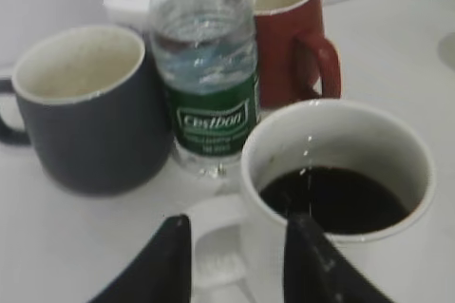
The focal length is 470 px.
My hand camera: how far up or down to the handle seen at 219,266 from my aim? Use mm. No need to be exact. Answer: 76 millimetres down.
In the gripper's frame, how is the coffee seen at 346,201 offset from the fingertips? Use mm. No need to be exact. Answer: 57 millimetres to the right, then 47 millimetres down, then 103 millimetres forward.
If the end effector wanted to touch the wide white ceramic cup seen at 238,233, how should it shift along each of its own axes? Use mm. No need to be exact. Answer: 4 millimetres to the right, then 59 millimetres down, then 93 millimetres forward.
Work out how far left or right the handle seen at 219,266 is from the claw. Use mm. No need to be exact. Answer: 5 millimetres to the left.
